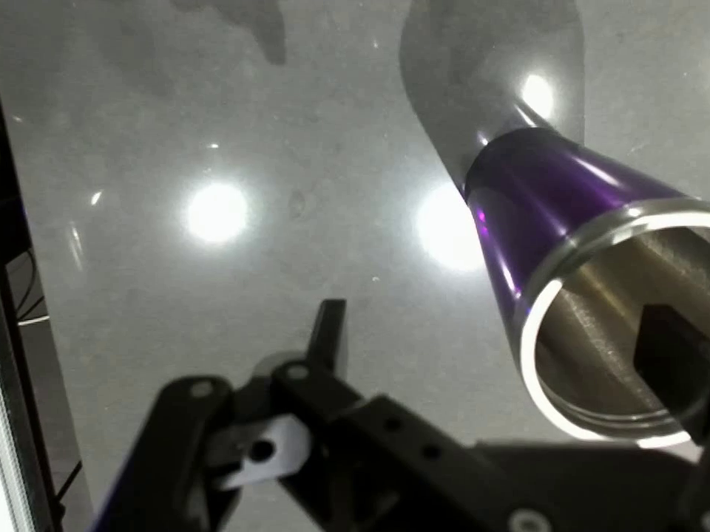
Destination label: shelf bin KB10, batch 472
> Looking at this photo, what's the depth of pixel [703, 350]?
Roughly 12.4 cm.
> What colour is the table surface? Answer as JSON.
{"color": "grey"}
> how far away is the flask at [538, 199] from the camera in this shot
The depth is 18.9 cm.
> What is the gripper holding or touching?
One gripper finger reaches inside the open mouth of a purple metal cup, at its rim.
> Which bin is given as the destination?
KB10
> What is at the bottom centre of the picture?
A black robot gripper
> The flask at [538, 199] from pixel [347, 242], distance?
Approximately 15.0 cm.
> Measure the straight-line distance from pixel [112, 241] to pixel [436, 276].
~19.0 cm
